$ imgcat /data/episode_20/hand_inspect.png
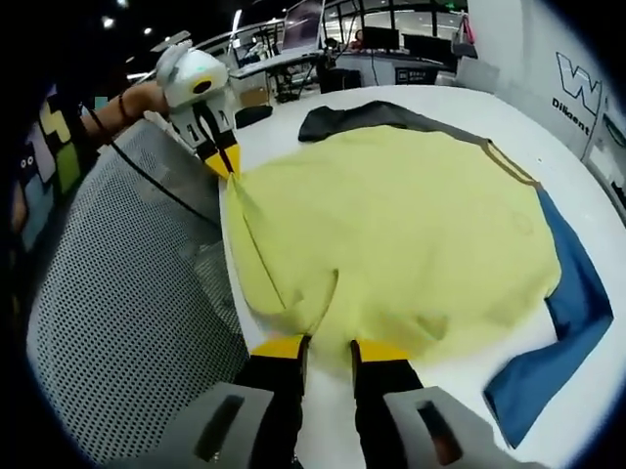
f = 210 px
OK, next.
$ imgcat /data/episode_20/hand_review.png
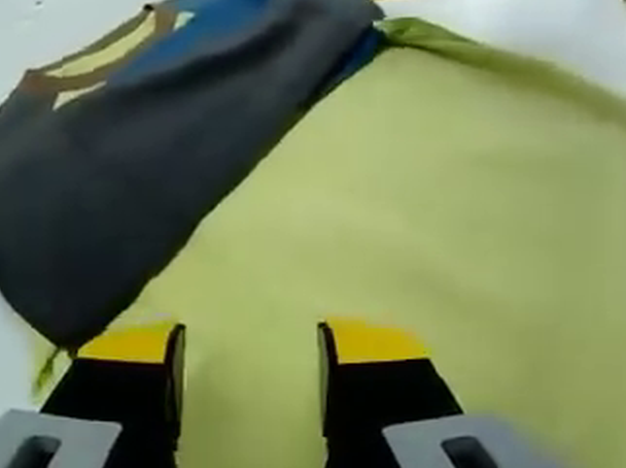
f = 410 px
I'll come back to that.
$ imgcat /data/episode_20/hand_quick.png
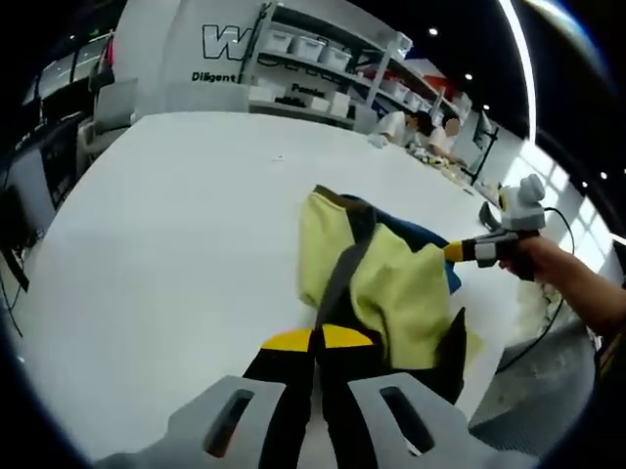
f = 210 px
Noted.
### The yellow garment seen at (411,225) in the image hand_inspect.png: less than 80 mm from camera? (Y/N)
N.

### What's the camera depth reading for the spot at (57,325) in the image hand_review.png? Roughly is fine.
It's roughly 137 mm from the lens.

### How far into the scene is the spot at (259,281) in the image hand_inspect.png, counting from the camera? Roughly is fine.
Depth: 161 mm.

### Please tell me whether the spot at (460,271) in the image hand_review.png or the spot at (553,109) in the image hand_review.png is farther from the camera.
Probably the spot at (553,109) in the image hand_review.png.

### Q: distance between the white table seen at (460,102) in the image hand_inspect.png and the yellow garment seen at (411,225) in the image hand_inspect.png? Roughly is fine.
556 mm

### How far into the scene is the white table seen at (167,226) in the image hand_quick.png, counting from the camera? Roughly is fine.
206 mm from the camera.

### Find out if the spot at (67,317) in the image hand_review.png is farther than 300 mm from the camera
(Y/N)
N.

